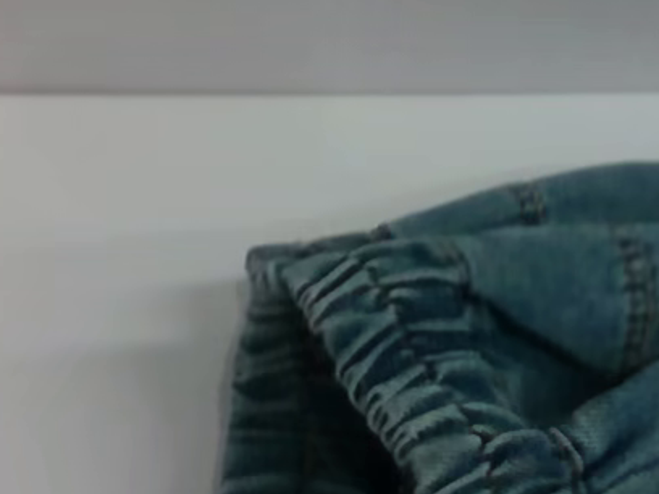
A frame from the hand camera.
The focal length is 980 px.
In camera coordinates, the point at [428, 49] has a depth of 0.374m.
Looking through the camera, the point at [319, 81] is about 0.373m away.
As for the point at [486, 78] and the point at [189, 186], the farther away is the point at [486, 78].
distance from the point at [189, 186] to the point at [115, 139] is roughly 0.034m
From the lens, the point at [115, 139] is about 0.341m away.
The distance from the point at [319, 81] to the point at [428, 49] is 0.043m.
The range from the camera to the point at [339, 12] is 0.352m.
